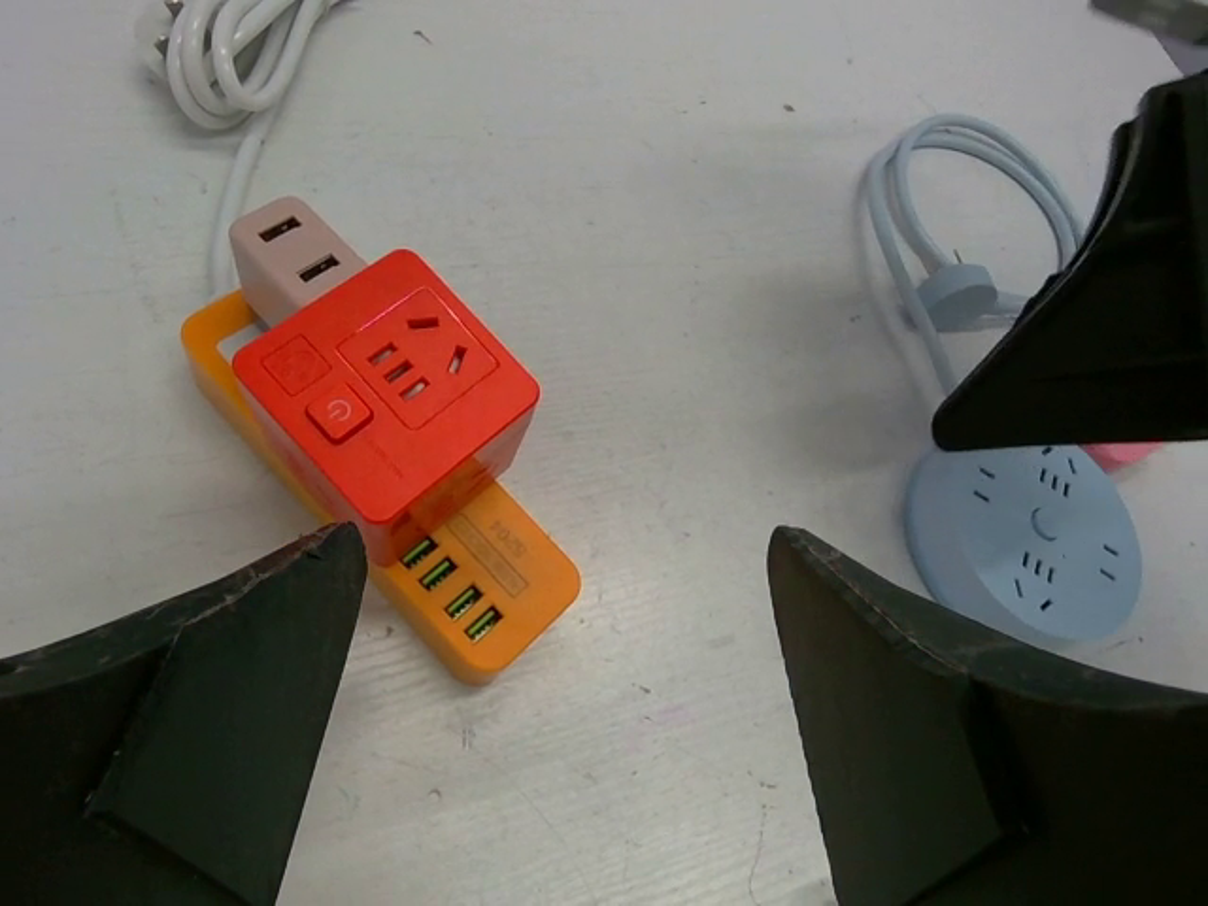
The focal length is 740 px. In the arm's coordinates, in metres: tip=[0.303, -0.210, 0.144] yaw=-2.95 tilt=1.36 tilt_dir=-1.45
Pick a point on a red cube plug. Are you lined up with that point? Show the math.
Red cube plug: pixel (384, 391)
Where the gripper would land if lowered straight down: (481, 644)
Error right in the image ≈ -0.039 m
Error up in the image ≈ 0.049 m
Image right, in the arm's axes = (cos(yaw), sin(yaw)) = (cos(-2.95), sin(-2.95)) = (-0.982, -0.190)
Image up, in the arm's axes = (-sin(yaw), cos(yaw)) = (0.190, -0.982)
Move = error right × image right + error up × image up = -0.039 × (-0.982, -0.190) + 0.049 × (0.190, -0.982) = (0.048, -0.041) m
Target = tip + move = (0.303, -0.210) + (0.048, -0.041) = (0.351, -0.251) m
Distance to move = √(0.048² + (-0.041)²) = 0.063 m
Lined up (within 0.02 m)? 0.063 ≥ 0.02, so no
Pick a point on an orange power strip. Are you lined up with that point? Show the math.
Orange power strip: pixel (487, 580)
Where the gripper would land if lowered straight down: (481, 644)
Error right in the image ≈ 0.000 m
Error up in the image ≈ 0.021 m
Image right, in the arm's axes = (cos(yaw), sin(yaw)) = (cos(-2.95), sin(-2.95)) = (-0.982, -0.190)
Image up, in the arm's axes = (-sin(yaw), cos(yaw)) = (0.190, -0.982)
Move = error right × image right + error up × image up = 0.000 × (-0.982, -0.190) + 0.021 × (0.190, -0.982) = (0.004, -0.021) m
Target = tip + move = (0.303, -0.210) + (0.004, -0.021) = (0.307, -0.231) m
Distance to move = √(0.004² + (-0.021)²) = 0.021 m
Lined up (within 0.02 m)? 0.021 ≥ 0.02, so no
